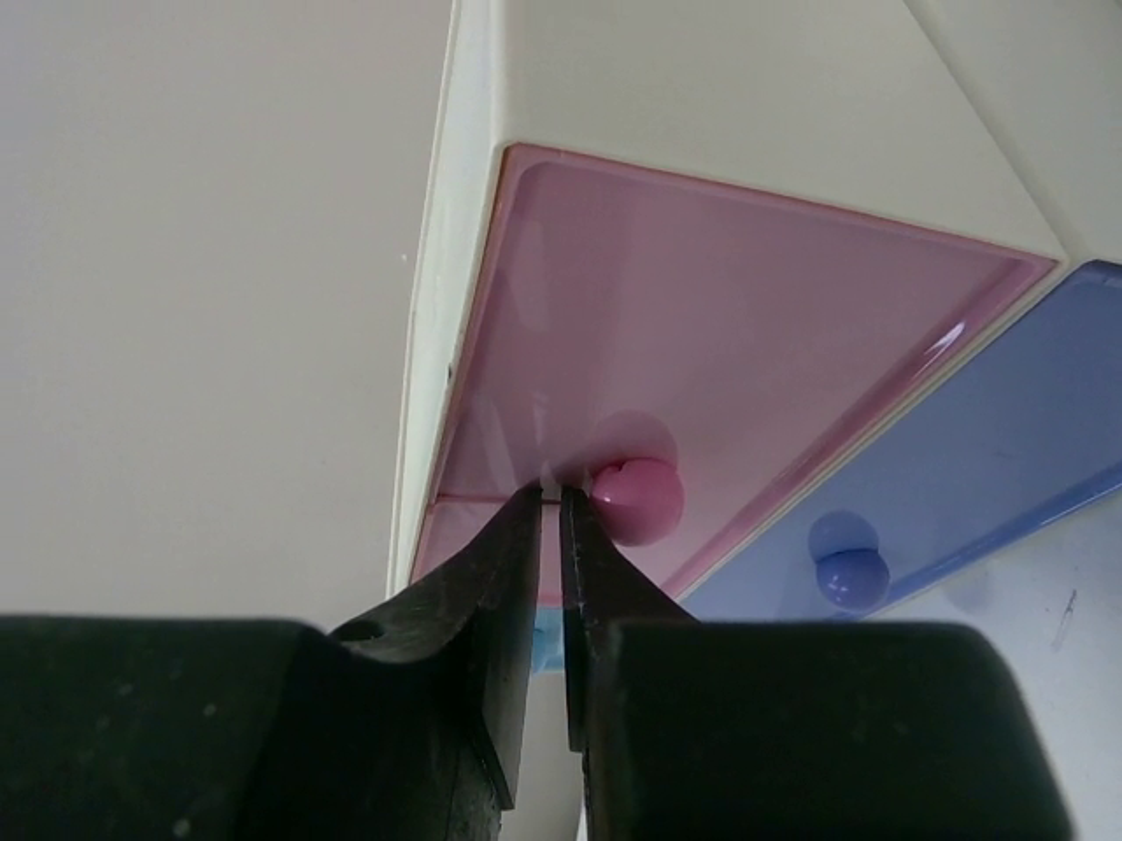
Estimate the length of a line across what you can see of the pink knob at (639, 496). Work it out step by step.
Physical size ≈ 1.8 cm
Edges: (621, 459), (661, 538)
Size in pixels = √((661 - 621)² + (538 - 459)²) = 89 px
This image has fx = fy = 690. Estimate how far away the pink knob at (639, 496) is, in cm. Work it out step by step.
Depth = focal length × physical size / size in pixels = 690 × 1.8 / 89 = 14.0 cm
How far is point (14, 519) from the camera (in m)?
0.44
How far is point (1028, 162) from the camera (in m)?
0.11
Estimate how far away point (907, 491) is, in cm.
15.5
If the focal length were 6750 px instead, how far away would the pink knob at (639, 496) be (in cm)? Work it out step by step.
Depth = focal length × physical size / size in pixels = 6750 × 1.8 / 89 = 136.5 cm
